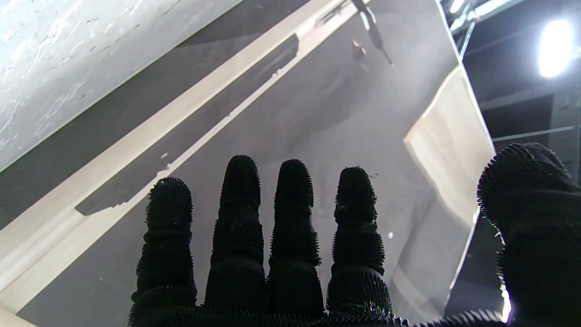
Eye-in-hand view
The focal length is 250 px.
Depth-wise, the spot at pixel column 544, row 44 or the spot at pixel column 59, row 284: which comes first? Tell me briefly.
Answer:
The spot at pixel column 59, row 284 is in front.
If you measured straight from the spot at pixel column 544, row 44 to the spot at pixel column 569, row 149 with a ruler, what would you get? Tell me briefly.
Answer:
Best guess: 1152 mm.
I need to know which of the spot at pixel column 569, row 149 and the spot at pixel column 89, row 39 is farther from the camera. Tell me briefly.
Answer:
The spot at pixel column 569, row 149 is further.
Find the depth of the spot at pixel column 223, row 173. Tell me briefly.
Answer:
The depth is 523 mm.
What margin of depth does the spot at pixel column 545, row 36 have over the spot at pixel column 422, row 286? Tell me briefly.
Answer:
The spot at pixel column 545, row 36 is farther by 1798 mm.
Straight-line distance, the spot at pixel column 545, row 36 to the spot at pixel column 223, row 173? Tell me briefly.
Answer:
Approximately 3823 mm.
